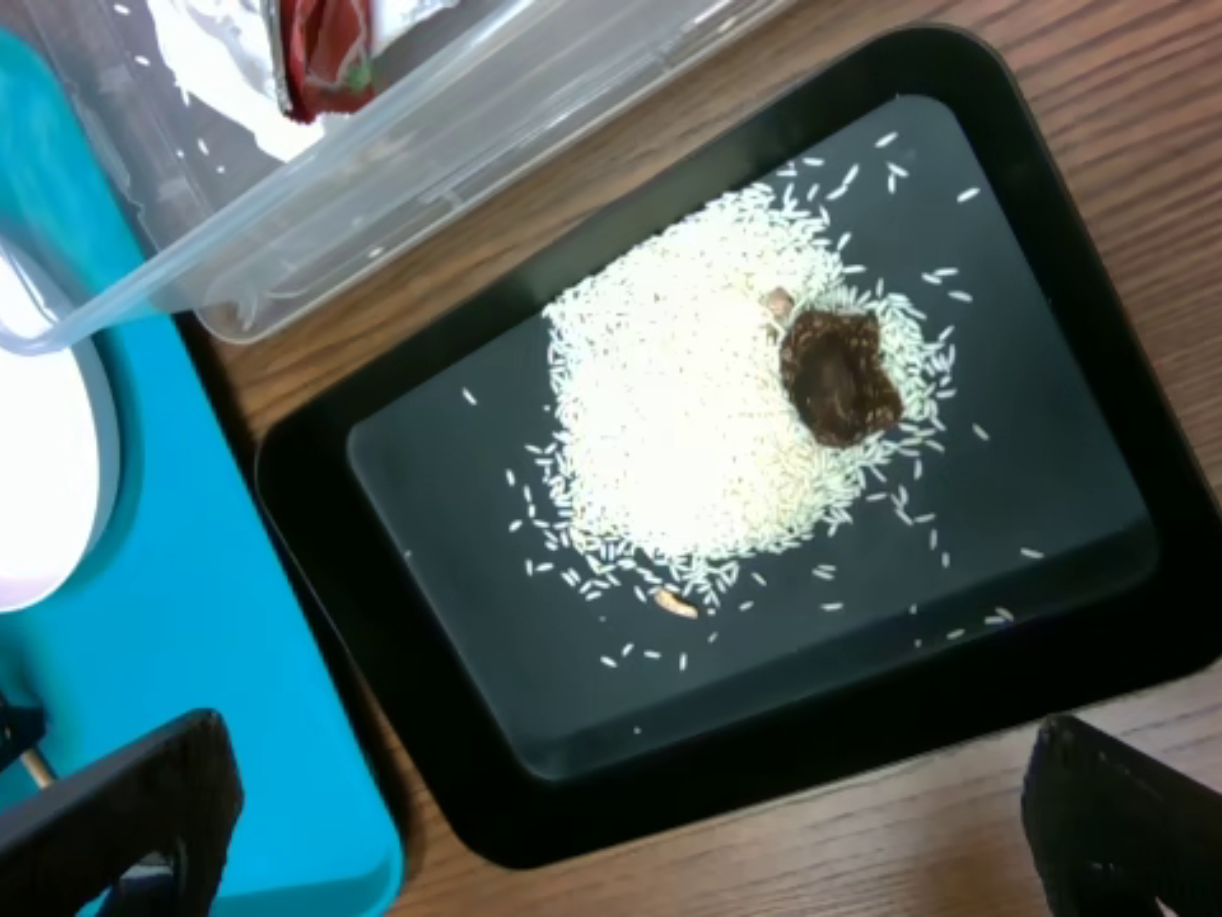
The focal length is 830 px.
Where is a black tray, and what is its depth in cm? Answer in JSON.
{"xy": [574, 755], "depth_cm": 33.2}
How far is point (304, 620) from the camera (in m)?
0.350
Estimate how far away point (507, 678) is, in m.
0.332
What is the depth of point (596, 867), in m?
0.340
